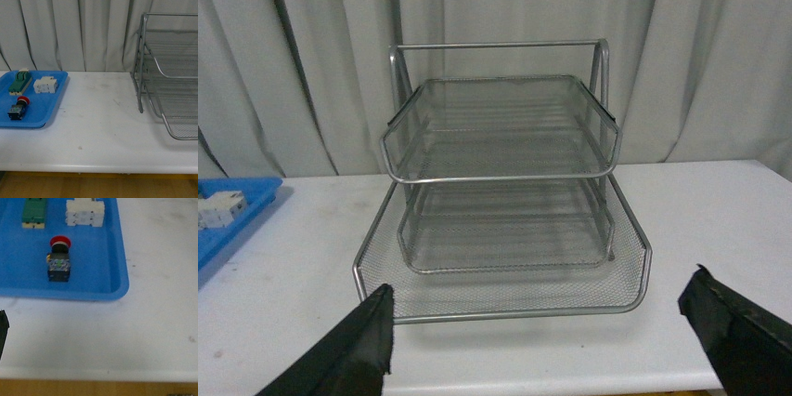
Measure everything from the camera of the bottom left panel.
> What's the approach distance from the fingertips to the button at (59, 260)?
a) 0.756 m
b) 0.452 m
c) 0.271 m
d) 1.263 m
c) 0.271 m
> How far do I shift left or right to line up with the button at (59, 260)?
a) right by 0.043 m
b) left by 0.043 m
b) left by 0.043 m
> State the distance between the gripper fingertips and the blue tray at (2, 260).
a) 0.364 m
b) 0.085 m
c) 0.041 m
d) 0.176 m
a) 0.364 m
